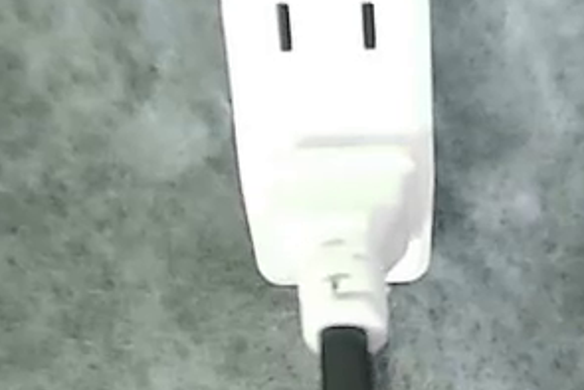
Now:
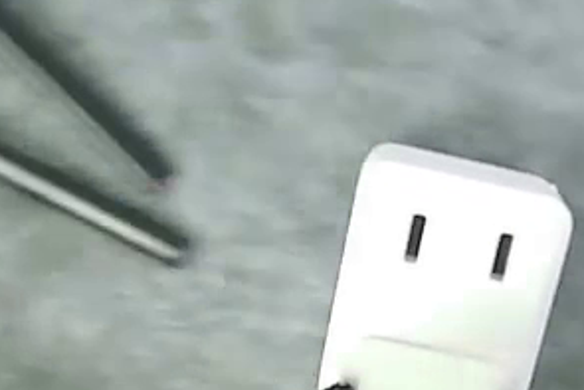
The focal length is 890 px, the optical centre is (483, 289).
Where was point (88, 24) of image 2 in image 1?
out of view
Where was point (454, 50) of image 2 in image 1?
out of view
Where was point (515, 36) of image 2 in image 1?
out of view
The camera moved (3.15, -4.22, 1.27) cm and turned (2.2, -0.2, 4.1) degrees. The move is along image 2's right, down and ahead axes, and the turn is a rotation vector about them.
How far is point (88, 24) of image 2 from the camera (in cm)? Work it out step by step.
In image 1: out of view, so can't triangulate
Depth ~ 13.0 cm
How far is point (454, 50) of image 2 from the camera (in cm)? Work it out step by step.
In image 1: out of view, so can't triangulate
Depth ~ 13.3 cm
